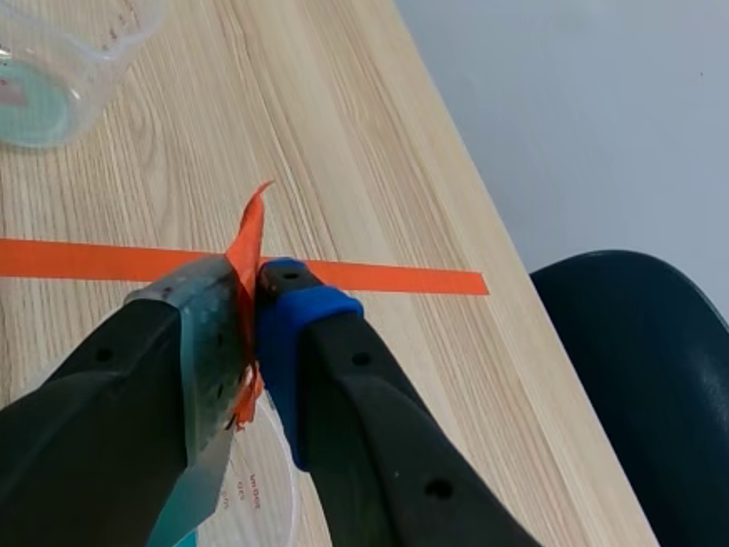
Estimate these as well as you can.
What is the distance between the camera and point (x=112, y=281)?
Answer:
30.4 cm.
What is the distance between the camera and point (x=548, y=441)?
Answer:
44.7 cm.
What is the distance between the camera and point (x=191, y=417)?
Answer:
10.8 cm.
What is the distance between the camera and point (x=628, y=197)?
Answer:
105.2 cm.
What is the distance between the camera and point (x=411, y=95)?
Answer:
58.7 cm.
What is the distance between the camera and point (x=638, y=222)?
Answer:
107.8 cm.
